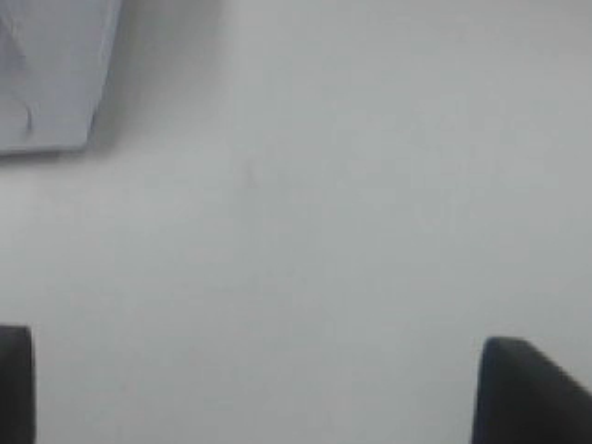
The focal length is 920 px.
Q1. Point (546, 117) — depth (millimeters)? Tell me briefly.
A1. In this image, the depth of point (546, 117) is roughly 552 millimeters.

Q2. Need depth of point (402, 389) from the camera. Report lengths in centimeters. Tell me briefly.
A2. The depth of point (402, 389) is 43.2 centimeters.

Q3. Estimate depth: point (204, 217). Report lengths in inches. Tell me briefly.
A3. From the viewpoint of this photo, point (204, 217) is 20.3 inches away.

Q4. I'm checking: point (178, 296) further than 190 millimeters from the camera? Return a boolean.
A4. true

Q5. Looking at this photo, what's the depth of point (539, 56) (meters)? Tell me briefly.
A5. Point (539, 56) is at a depth of 0.591 meters.

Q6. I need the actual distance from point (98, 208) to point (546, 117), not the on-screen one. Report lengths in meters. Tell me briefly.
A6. The straight-line distance between point (98, 208) and point (546, 117) is 0.268 meters.

